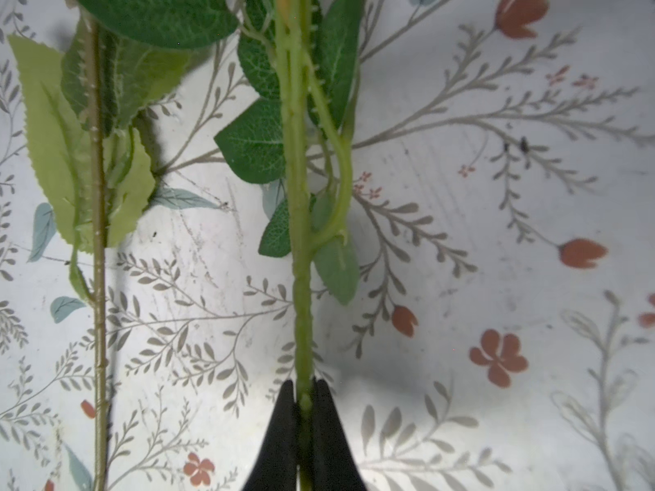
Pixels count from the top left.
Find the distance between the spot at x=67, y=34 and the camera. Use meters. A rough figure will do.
Around 0.12 m.
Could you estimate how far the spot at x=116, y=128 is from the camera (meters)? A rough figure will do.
Roughly 0.11 m from the viewpoint.
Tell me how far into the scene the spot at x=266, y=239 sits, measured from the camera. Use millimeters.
Depth: 107 mm.
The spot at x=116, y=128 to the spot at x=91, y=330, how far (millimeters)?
Estimated: 91 mm.
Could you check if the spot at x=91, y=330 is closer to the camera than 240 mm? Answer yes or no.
Yes
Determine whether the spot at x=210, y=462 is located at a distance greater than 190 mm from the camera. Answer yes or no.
No
